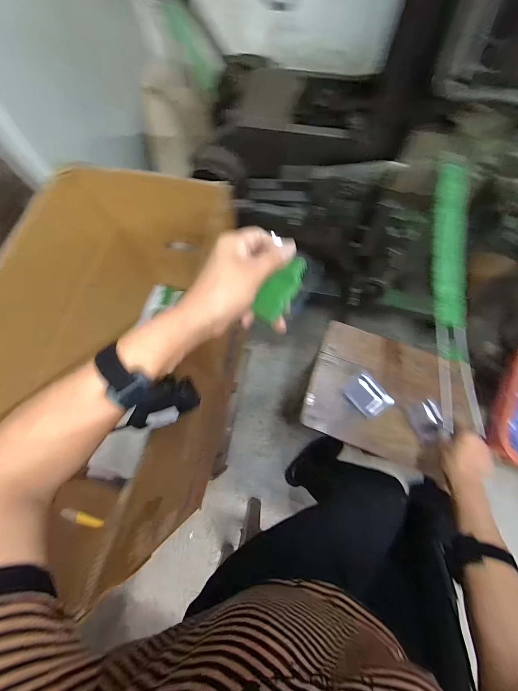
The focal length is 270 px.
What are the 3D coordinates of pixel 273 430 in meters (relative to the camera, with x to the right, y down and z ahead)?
(0.052, 0.316, 1.020)

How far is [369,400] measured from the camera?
0.57 m

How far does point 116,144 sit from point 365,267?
0.94 metres

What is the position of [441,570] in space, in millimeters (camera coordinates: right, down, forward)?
(271, 333, 407)

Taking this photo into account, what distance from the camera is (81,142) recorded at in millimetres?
842

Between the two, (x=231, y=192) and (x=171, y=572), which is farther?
(x=171, y=572)

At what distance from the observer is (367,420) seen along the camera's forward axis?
0.57 metres

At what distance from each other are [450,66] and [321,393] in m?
0.53

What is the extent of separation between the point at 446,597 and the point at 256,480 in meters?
0.66

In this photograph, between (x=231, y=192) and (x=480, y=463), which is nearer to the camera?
(x=480, y=463)

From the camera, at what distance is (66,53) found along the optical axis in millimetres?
712

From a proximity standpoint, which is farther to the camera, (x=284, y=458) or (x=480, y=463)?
(x=284, y=458)

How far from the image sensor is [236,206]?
63.5 cm

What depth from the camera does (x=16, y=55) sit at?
24.52 inches

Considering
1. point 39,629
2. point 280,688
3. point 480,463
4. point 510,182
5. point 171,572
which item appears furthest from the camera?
point 171,572

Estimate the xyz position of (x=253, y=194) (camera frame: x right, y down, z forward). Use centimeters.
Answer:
(-1.2, -34.1, 62.1)

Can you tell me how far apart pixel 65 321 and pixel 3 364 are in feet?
0.48

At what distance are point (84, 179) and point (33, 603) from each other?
0.60 metres

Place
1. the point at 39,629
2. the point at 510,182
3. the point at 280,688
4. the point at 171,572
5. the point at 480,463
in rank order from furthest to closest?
the point at 171,572 → the point at 510,182 → the point at 480,463 → the point at 280,688 → the point at 39,629

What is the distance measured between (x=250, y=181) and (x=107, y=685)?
736 millimetres

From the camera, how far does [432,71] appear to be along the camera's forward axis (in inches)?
14.01

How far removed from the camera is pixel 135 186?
1.879 feet

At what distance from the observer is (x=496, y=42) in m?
0.33
